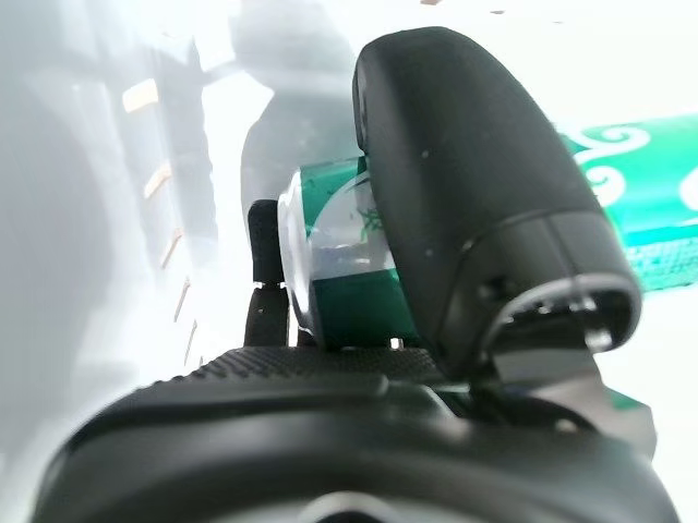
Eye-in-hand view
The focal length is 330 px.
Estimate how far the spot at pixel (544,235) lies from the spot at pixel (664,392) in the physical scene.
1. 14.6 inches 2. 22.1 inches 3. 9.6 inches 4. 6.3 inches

3.

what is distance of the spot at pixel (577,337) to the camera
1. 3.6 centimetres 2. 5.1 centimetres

2.

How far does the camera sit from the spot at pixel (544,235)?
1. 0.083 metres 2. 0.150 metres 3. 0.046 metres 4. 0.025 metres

3.

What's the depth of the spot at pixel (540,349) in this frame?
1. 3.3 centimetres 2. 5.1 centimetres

2.

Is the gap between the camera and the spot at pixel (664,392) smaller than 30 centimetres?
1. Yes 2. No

1.

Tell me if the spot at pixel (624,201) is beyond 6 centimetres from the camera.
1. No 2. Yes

2.

